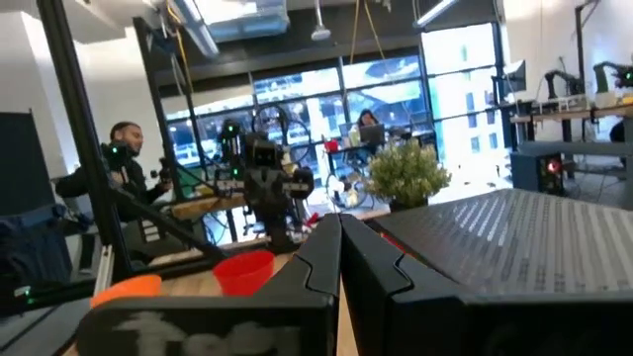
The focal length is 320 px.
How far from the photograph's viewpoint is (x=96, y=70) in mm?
3976

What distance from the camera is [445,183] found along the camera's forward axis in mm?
675

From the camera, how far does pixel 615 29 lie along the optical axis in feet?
10.49

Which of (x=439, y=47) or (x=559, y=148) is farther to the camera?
(x=439, y=47)

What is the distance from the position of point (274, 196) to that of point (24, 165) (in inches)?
125.01

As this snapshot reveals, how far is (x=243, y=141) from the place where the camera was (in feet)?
2.22

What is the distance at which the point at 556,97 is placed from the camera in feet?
11.70

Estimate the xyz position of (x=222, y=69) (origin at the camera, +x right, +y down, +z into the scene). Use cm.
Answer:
(-138.6, -158.7, 477.9)

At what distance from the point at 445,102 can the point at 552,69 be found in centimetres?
134.8

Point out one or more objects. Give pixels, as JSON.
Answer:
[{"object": "person", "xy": [123, 149]}]

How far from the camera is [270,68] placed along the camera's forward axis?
4.82 m

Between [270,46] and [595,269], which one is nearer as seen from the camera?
[595,269]

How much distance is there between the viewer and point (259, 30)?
14.277 ft

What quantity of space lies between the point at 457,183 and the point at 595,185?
1.59 m

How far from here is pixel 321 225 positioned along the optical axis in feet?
0.31

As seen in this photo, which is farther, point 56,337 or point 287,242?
point 287,242

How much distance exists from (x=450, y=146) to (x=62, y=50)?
4923 millimetres

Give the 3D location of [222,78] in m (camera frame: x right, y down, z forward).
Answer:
(-1.404, -1.475, 4.845)
